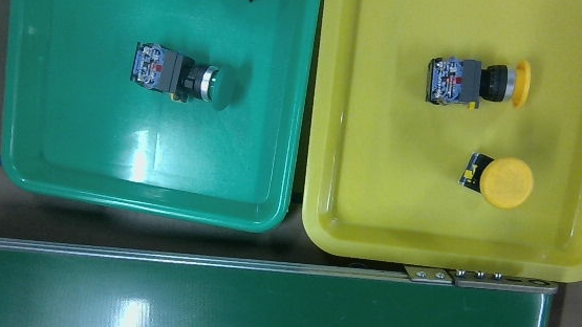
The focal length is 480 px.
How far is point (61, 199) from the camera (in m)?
0.449
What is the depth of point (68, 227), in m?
0.454
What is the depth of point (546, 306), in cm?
37.7
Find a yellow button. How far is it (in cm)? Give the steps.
Location: (507, 178)
Edges: (480, 182), (533, 182)
Size in pixels = 533 - 480 = 53 px
Actual size ≈ 3.8 cm
Depth = focal length × actual size / size in pixels = 480 × 3.8 / 53 = 34.4 cm
